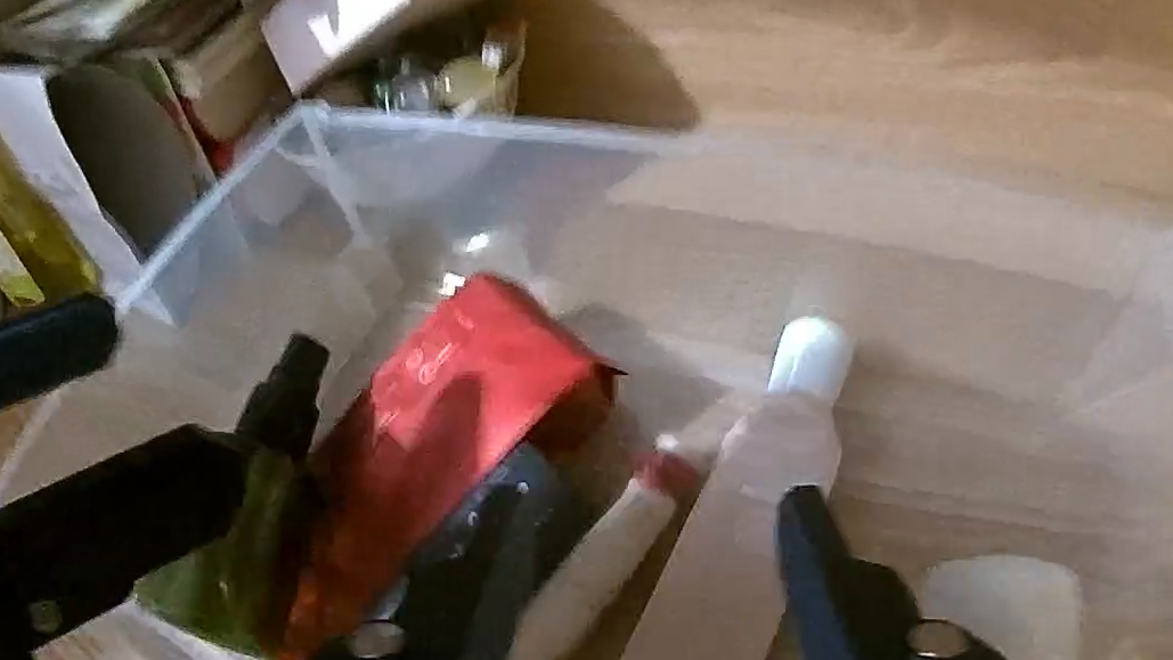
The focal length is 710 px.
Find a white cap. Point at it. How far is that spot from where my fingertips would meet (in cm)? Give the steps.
Where the fingertips would meet: pixel (655, 529), depth ≈ 12.9 cm
White cap: pixel (811, 361), depth ≈ 18.6 cm
Forward = object depth - fingertip depth = 18.6 - 12.9 = 5.7 cm
Right of the fingertips ≈ 4.2 cm
Down from the fingertips ≈ -2.9 cm
Total distance = sqrt(forward^2 + right^2 + down^2) = sqrt(5.7^2 + 4.2^2 + (-2.9)^2) = 7.7 cm
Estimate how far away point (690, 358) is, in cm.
21.9
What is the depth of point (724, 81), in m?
0.28
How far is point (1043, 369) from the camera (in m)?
0.18
